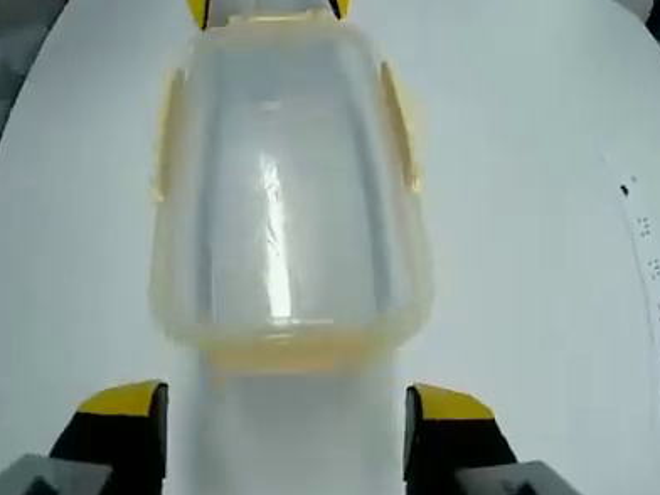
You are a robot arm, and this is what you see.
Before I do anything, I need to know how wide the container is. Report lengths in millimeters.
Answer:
171 millimetres.
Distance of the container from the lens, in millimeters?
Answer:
209 millimetres.
